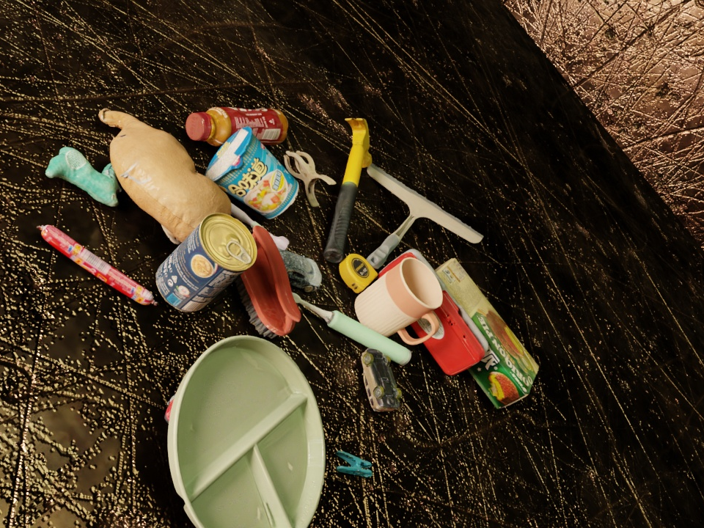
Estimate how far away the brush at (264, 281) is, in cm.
86.7
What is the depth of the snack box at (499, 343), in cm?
111.4
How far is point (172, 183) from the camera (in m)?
0.810
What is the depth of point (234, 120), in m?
0.992
